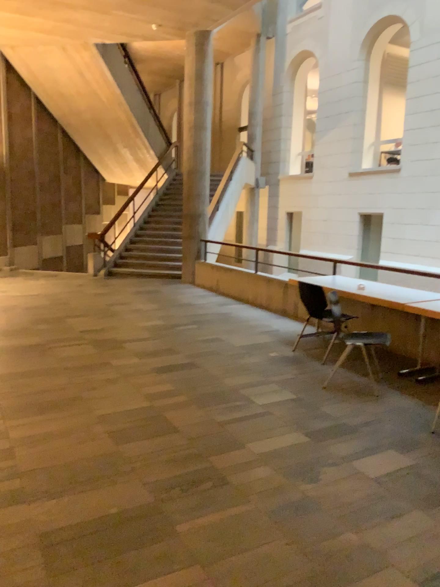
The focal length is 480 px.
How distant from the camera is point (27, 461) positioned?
292 centimetres

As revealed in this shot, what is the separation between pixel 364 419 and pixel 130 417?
5.77 ft

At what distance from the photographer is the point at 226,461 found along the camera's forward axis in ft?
9.82

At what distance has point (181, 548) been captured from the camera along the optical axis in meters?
2.22

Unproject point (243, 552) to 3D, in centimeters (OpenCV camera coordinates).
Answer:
(10, 119, 220)

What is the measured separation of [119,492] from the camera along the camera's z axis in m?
2.63

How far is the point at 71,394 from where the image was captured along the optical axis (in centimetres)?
394

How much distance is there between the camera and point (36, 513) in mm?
2432

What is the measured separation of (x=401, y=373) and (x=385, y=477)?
6.52 ft

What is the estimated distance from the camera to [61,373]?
4383 millimetres

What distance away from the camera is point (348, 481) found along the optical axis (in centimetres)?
280

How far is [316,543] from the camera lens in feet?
7.46

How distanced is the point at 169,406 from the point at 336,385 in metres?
1.55

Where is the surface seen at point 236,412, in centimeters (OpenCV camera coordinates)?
(12, 93, 371)

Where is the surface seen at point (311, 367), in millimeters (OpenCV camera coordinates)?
(910, 753, 4824)

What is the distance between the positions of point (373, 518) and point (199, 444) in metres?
1.18
